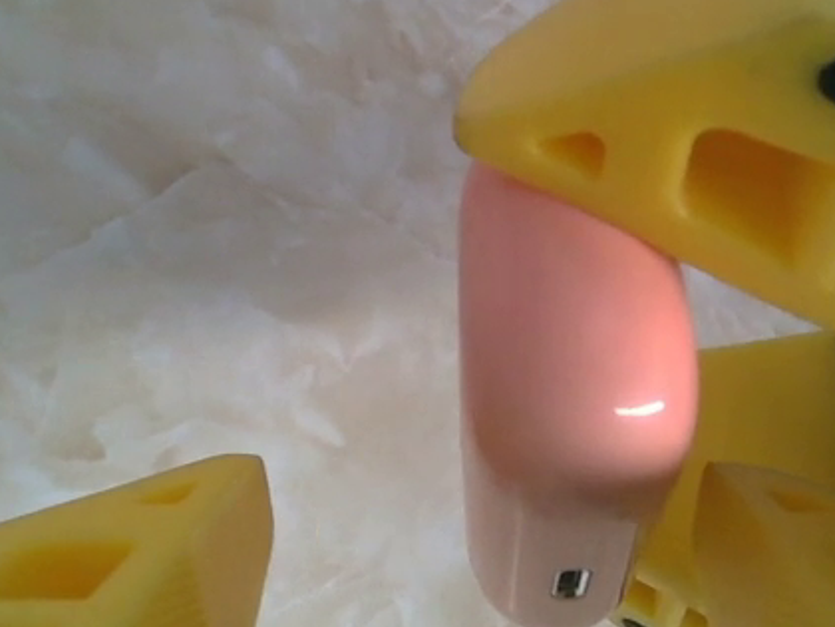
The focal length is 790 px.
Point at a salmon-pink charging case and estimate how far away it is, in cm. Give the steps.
Location: (577, 335)
Endpoints: (462, 399), (696, 399)
Size in the image = 696 - 462 = 234 px
Actual size ~ 1.9 cm
Distance from the camera = focal length * actual size / size in the image = 790 * 1.9 / 234 = 6.4 cm
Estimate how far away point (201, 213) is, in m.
0.23
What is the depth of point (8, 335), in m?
0.18
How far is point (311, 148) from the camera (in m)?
0.28
